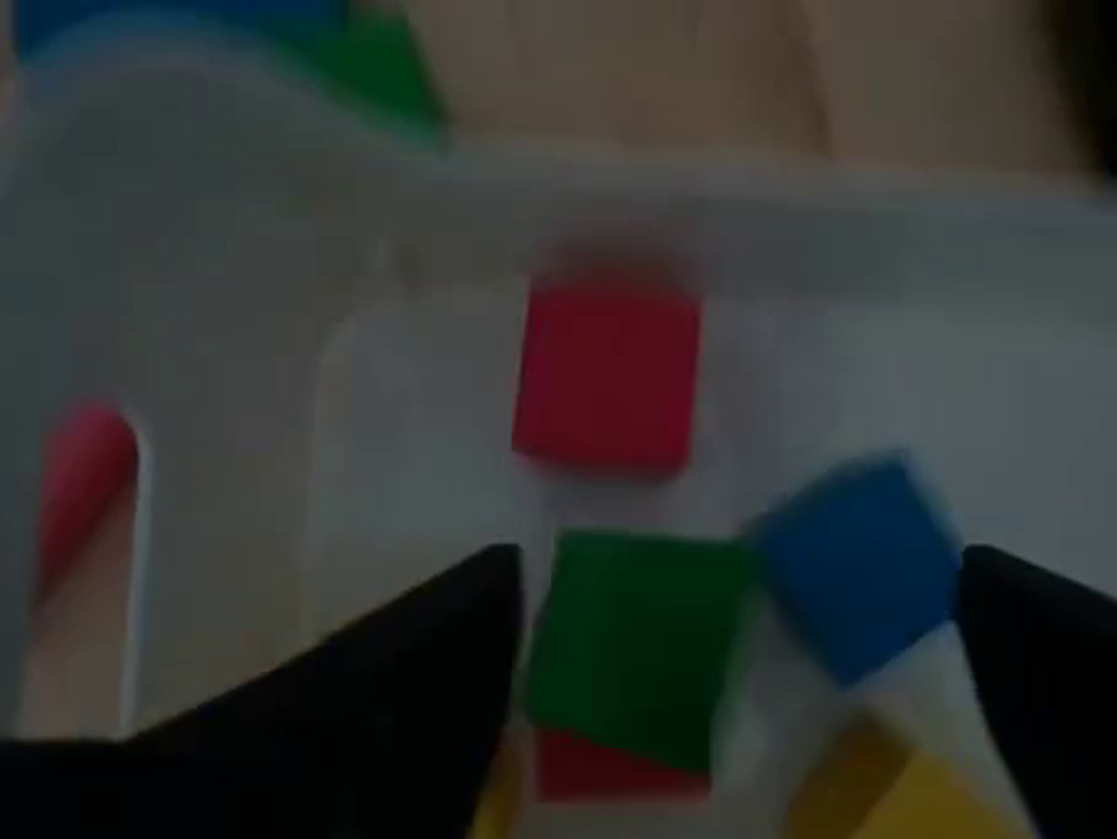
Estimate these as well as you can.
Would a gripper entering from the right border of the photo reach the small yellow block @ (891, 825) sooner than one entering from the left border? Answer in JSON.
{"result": "yes"}

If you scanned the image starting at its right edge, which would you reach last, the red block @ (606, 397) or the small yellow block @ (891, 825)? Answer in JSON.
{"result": "the red block"}

